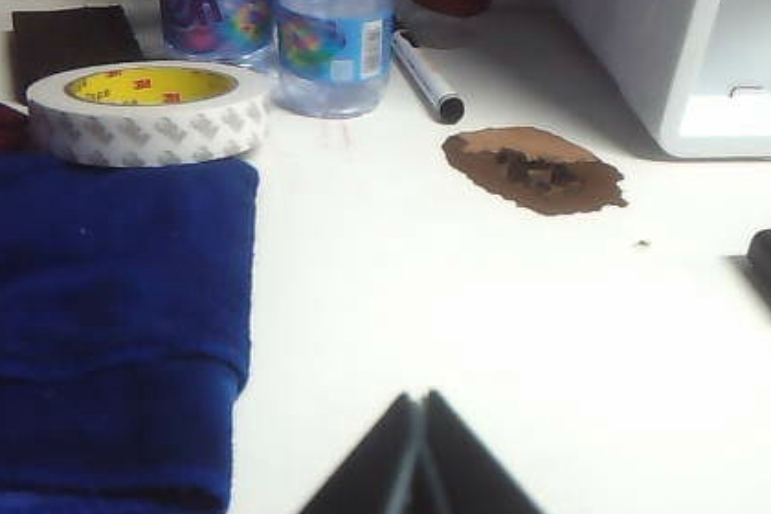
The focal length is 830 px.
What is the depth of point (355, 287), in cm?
36.0
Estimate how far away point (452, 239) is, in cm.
39.6
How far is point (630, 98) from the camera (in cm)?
50.7
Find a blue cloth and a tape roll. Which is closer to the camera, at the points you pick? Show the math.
Blue cloth: pixel (32, 342), depth ≈ 28.1 cm
Tape roll: pixel (147, 112), depth ≈ 38.0 cm
Compare the depths: 28.1 < 38.0
Closer: blue cloth
